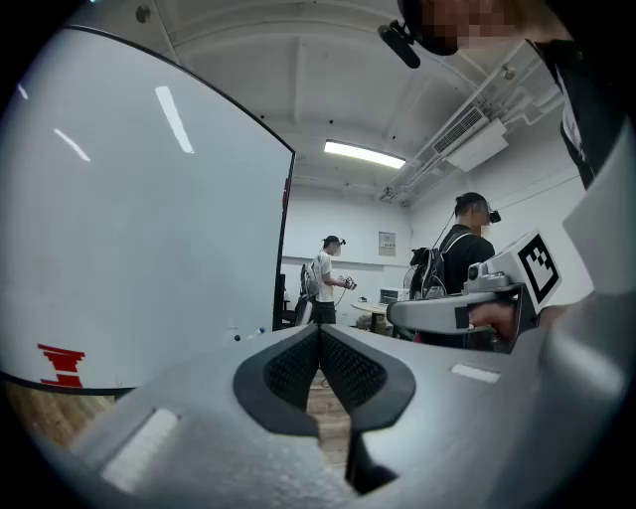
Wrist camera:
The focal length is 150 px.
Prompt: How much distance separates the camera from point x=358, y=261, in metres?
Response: about 3.39 metres

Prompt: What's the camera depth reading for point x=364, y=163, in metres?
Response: about 2.79 metres

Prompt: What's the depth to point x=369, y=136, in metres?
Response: about 2.20 metres

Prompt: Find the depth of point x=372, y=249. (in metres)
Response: about 3.48 metres

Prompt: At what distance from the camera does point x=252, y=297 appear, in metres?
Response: about 0.46 metres

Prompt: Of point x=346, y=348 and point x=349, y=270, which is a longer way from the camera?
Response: point x=349, y=270

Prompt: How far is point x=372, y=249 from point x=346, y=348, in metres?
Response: about 3.65 metres

